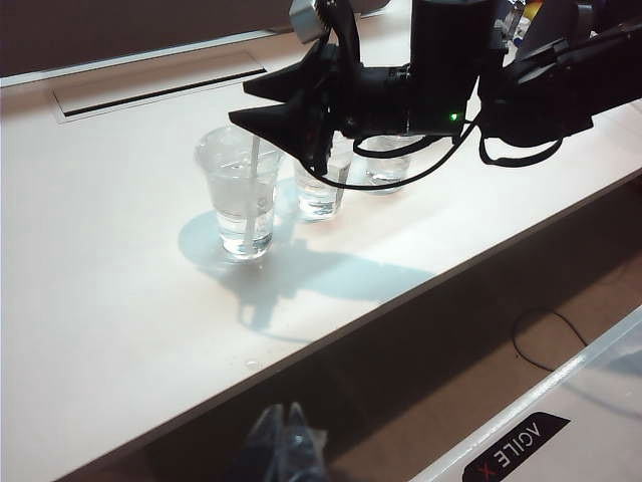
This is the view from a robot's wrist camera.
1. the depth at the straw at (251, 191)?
49.6 cm
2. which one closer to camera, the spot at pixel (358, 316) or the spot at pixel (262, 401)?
the spot at pixel (358, 316)
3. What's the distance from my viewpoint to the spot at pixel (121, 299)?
53.0 cm
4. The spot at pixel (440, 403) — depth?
127.1 cm
